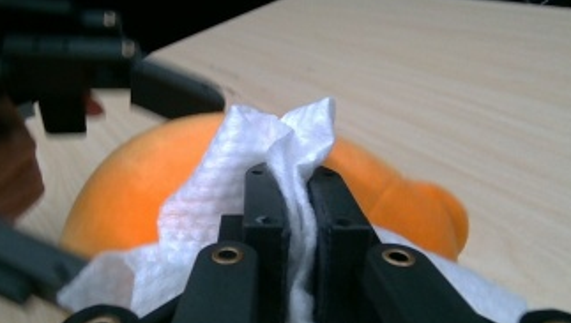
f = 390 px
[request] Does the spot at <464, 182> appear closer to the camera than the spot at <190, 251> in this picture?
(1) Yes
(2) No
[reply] (2) No
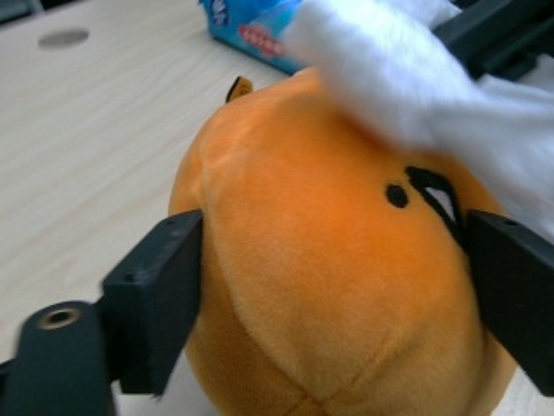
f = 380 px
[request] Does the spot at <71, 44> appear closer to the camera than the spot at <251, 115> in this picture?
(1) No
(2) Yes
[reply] (1) No
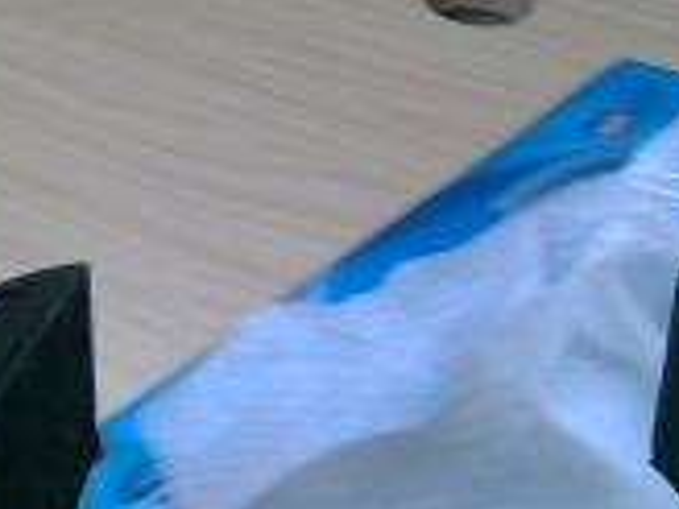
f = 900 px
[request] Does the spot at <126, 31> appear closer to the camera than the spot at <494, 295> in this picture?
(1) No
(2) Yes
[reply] (1) No
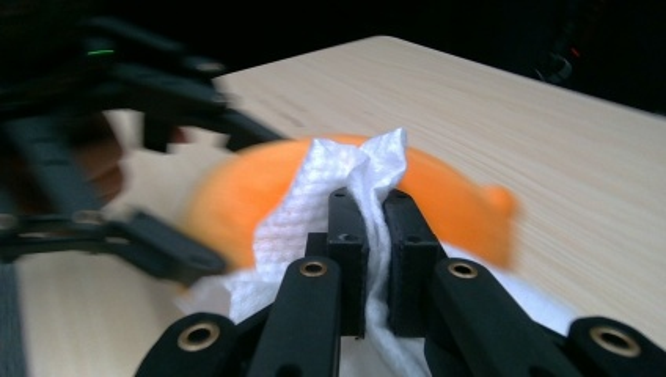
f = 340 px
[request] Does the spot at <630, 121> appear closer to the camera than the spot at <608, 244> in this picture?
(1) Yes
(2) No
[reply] (2) No
